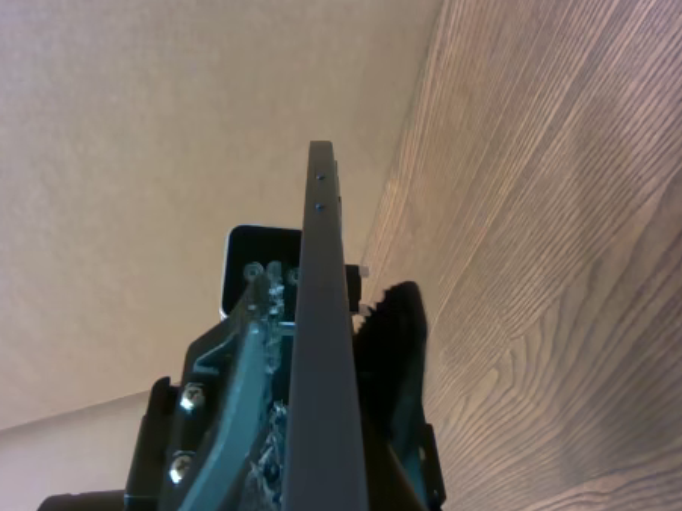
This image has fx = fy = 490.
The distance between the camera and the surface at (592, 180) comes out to 338 mm.
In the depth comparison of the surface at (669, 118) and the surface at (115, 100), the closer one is the surface at (669, 118).
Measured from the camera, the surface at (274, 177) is 529 mm away.
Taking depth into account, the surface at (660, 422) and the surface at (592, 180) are 172 mm apart.
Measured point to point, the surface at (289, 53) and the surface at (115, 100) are 149 mm apart.
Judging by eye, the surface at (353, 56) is 449 mm from the camera.
